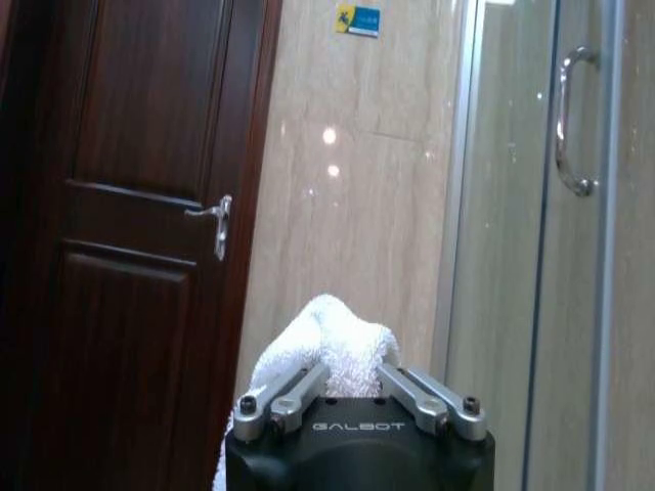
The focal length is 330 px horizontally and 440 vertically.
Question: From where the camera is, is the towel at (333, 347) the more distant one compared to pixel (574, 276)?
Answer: no

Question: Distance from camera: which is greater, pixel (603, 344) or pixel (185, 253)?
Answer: pixel (185, 253)

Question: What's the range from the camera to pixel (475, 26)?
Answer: ~93.1 cm

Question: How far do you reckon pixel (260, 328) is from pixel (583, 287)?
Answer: ~70.9 cm

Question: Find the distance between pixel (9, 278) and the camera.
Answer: ~101.3 cm

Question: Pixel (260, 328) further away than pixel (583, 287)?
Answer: yes

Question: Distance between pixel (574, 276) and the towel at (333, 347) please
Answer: ~44.7 cm

